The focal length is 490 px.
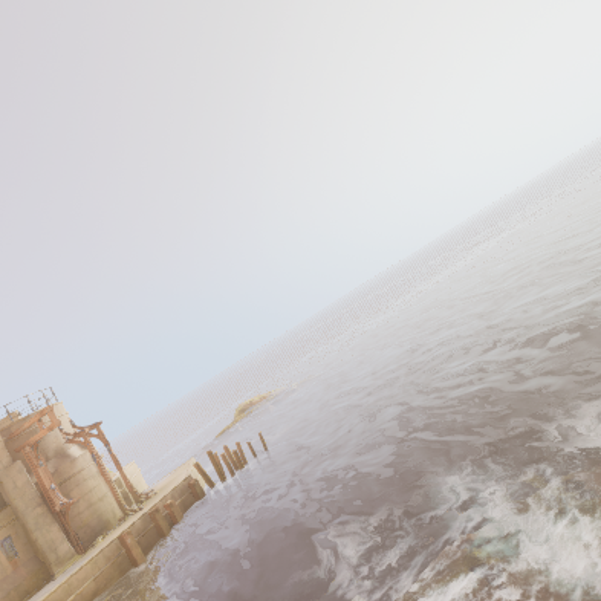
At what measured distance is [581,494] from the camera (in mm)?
9819

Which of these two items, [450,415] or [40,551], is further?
[40,551]

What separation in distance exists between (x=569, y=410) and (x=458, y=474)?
12.4 ft

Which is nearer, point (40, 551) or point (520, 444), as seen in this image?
point (520, 444)

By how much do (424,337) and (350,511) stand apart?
917 inches

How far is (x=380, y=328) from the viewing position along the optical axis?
64.6m

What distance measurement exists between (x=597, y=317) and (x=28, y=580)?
26.4 metres

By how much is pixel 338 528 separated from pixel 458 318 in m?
23.9

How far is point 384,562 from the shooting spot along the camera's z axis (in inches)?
529

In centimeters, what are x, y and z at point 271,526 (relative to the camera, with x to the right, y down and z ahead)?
(-94, 878, 2126)

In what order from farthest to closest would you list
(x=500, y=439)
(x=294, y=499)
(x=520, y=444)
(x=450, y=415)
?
1. (x=294, y=499)
2. (x=450, y=415)
3. (x=500, y=439)
4. (x=520, y=444)

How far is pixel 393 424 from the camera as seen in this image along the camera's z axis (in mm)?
23356

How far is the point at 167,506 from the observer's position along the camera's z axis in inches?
1066

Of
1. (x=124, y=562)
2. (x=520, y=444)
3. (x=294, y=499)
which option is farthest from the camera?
(x=124, y=562)

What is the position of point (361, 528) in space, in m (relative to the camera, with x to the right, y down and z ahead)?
(2.01, 6.81, 15.97)

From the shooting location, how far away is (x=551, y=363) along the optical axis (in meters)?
18.0

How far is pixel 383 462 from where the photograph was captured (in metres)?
19.8

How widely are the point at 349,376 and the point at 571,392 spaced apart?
28850 mm

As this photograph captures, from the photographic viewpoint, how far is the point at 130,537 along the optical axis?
82.1 ft

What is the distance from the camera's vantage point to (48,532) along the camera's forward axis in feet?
83.5

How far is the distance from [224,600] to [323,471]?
700 centimetres

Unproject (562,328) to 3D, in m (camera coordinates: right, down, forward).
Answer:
(11.59, 1.19, 20.73)

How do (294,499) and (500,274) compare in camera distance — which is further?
(500,274)
